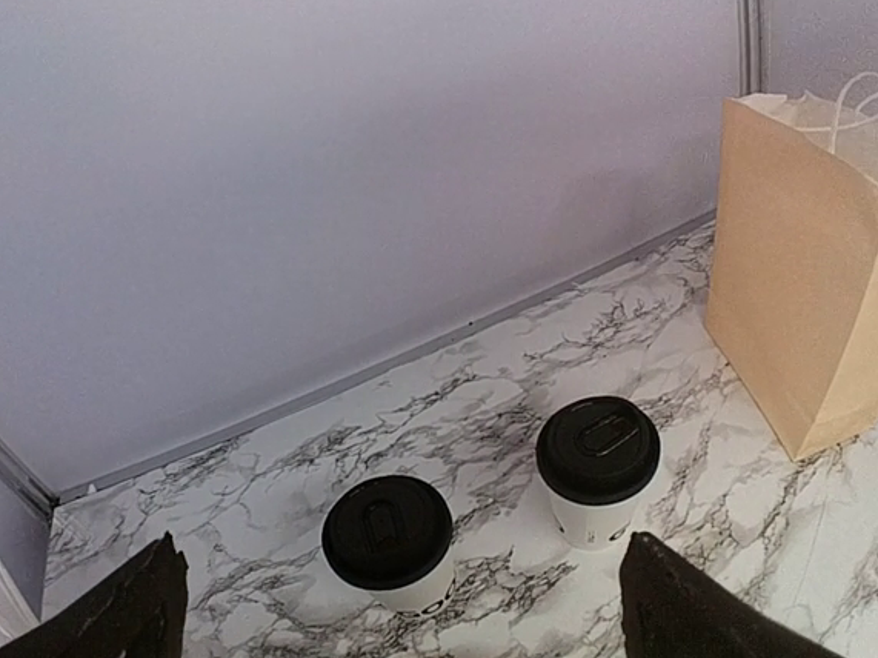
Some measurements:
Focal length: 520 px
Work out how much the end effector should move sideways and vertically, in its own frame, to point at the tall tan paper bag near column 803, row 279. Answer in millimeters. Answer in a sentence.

Aligning the claw with the tall tan paper bag near column 803, row 279 in the tool frame takes 325mm right and 32mm down.

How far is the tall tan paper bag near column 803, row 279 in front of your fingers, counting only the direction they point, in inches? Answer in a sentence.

The forward offset of the tall tan paper bag near column 803, row 279 from the gripper's fingertips along the gripper's pointing direction is 9.7in.

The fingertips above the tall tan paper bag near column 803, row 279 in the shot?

No.

